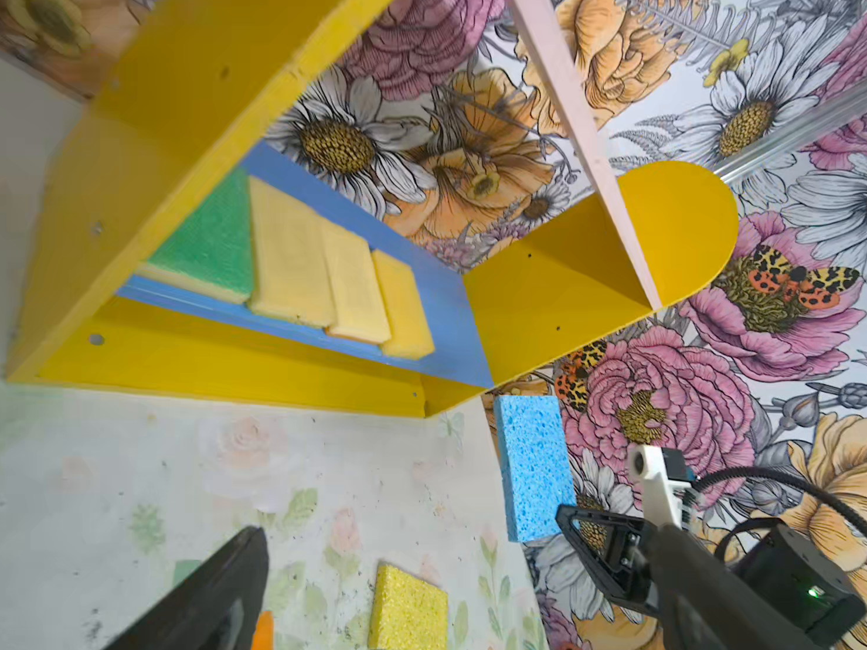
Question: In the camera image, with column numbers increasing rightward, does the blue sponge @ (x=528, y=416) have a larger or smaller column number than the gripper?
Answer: larger

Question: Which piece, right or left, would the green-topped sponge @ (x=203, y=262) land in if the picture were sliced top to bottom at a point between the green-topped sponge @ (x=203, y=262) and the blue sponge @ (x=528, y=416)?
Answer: left

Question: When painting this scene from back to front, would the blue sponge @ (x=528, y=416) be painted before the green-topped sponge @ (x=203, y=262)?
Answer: yes

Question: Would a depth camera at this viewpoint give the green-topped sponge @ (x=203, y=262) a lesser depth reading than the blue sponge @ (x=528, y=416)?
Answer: yes

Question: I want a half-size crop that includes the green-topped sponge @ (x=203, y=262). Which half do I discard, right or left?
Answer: right

